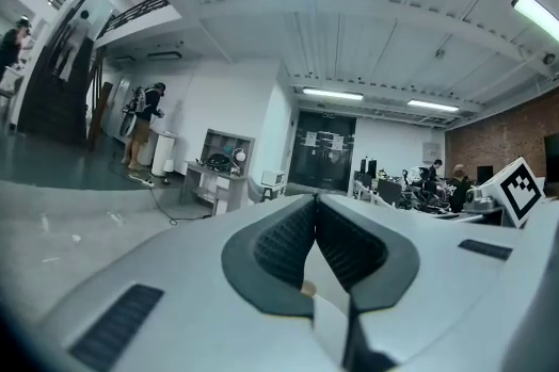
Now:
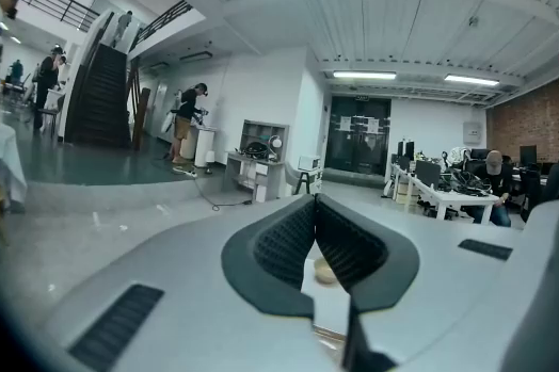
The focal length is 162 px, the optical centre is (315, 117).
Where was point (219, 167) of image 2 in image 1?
[177, 178]
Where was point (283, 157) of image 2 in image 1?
[246, 171]
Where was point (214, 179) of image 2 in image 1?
[172, 190]
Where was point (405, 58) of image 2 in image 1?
[373, 81]
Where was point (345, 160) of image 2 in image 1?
[308, 175]
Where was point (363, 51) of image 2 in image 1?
[333, 71]
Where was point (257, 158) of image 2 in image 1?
[219, 171]
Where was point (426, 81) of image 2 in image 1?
[390, 104]
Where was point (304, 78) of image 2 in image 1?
[274, 91]
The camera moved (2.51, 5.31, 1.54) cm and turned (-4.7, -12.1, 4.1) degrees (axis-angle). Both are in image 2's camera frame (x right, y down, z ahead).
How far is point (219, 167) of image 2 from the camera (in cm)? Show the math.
Same point in image 1: (177, 178)
Lens distortion: too large to triangulate
Estimated depth ≈ 307.9 cm
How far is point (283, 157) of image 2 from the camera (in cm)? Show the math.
Same point in image 1: (246, 171)
Lens distortion: small
Corrected for the turn = (246, 171) rotated by (4.7, 12.1, -4.1) degrees = (288, 157)
Parallax in x = 288 - 283 = 5 px, too small to triangulate
Estimated depth ≈ 272.8 cm
